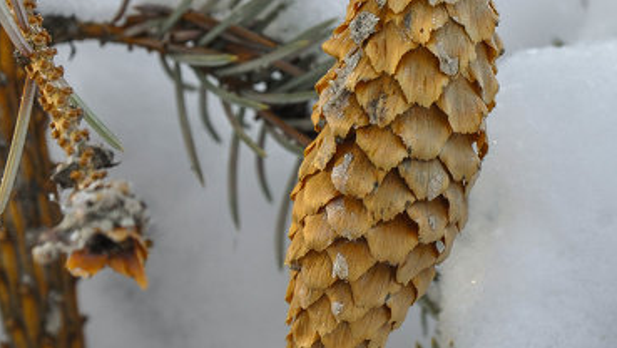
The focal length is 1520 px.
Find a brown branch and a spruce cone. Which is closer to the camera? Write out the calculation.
Brown branch: pixel (189, 44), depth: about 32.3 cm
Spruce cone: pixel (388, 153), depth: about 25.7 cm
Depths: 25.7 < 32.3
Closer to the camera: spruce cone
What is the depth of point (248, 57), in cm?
32.9
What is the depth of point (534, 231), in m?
0.297
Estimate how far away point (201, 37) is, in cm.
32.4
